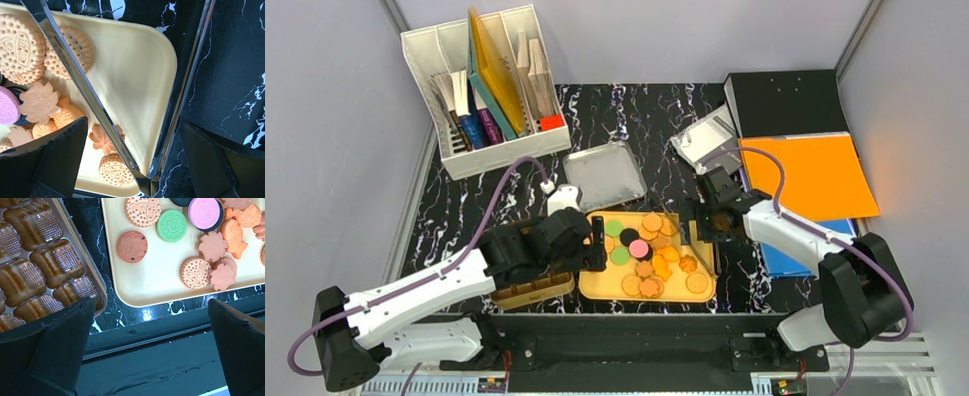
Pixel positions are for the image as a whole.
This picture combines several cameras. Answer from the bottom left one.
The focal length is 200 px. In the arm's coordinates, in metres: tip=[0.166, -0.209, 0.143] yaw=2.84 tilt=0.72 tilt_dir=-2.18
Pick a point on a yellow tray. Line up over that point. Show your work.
Yellow tray: pixel (144, 281)
Going straight down, the gripper lands at: (128, 274)
Gap right in the image ≈ 0.023 m
Gap up in the image ≈ -0.010 m
Image right, in the arm's axes = (cos(yaw), sin(yaw)) = (cos(2.84), sin(2.84)) = (-0.955, 0.297)
Image up, in the arm's axes = (-sin(yaw), cos(yaw)) = (-0.297, -0.955)
Move = gap right × image right + gap up × image up = 0.023 × (-0.955, 0.297) + (-0.010) × (-0.297, -0.955) = (-0.019, 0.016) m
Goal = tip + move = (0.166, -0.209) + (-0.019, 0.016) = (0.147, -0.193) m
Length of the move = √((-0.019)² + 0.016²) = 0.025 m
Already lined up (within 0.02 m)? 0.025 ≥ 0.02, so no
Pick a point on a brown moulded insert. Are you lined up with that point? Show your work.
Brown moulded insert: pixel (34, 255)
Going straight down, the gripper lands at: (128, 274)
Gap right in the image ≈ -0.103 m
Gap up in the image ≈ 0.031 m
Image right, in the arm's axes = (cos(yaw), sin(yaw)) = (cos(2.84), sin(2.84)) = (-0.955, 0.297)
Image up, in the arm's axes = (-sin(yaw), cos(yaw)) = (-0.297, -0.955)
Move = gap right × image right + gap up × image up = -0.103 × (-0.955, 0.297) + 0.031 × (-0.297, -0.955) = (0.089, -0.060) m
Goal = tip + move = (0.166, -0.209) + (0.089, -0.060) = (0.255, -0.269) m
Length of the move = √(0.089² + (-0.060)²) = 0.107 m
Lined up (within 0.02 m)? 0.107 ≥ 0.02, so no
